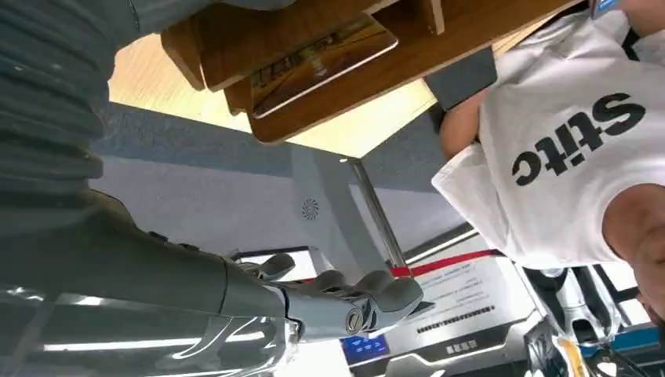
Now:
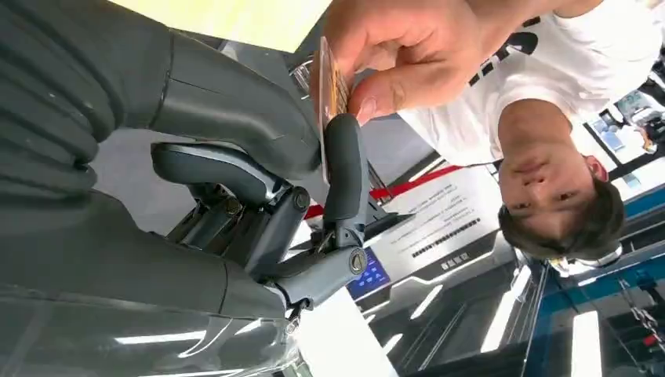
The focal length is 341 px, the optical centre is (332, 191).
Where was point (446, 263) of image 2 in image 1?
[452, 347]
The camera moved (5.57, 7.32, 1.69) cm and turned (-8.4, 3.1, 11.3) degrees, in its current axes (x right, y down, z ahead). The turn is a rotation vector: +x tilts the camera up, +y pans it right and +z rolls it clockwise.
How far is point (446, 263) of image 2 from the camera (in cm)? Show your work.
Match in image 1: (452, 347)
Lens distortion: small
Without the rotation = (452, 347) rotated by (8.4, -3.1, -11.3) degrees = (448, 266)
Parallax in y = 266 - 263 = 3 px, too small to triangulate
Estimated depth ~ 731.0 cm
